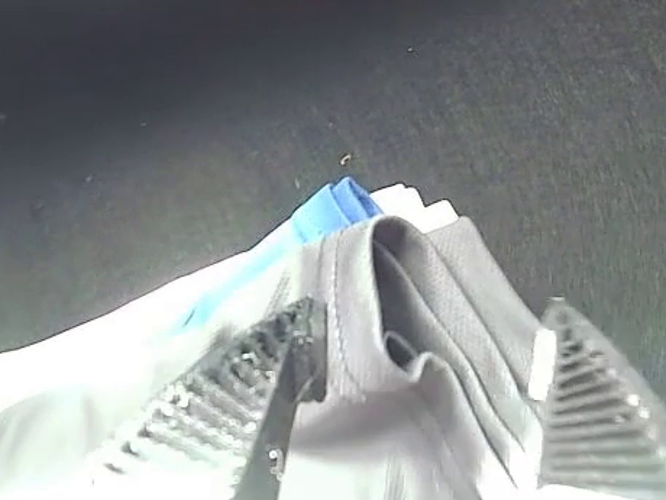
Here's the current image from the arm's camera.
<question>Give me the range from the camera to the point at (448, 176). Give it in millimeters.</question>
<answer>257 millimeters.</answer>
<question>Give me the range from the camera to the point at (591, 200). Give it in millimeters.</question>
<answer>253 millimeters.</answer>
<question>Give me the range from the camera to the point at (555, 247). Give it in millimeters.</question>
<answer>250 millimeters.</answer>
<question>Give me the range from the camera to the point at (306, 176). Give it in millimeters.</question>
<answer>257 millimeters.</answer>
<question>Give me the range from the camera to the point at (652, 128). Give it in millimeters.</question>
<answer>257 millimeters.</answer>
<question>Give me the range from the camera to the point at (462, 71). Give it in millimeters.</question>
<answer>265 millimeters.</answer>
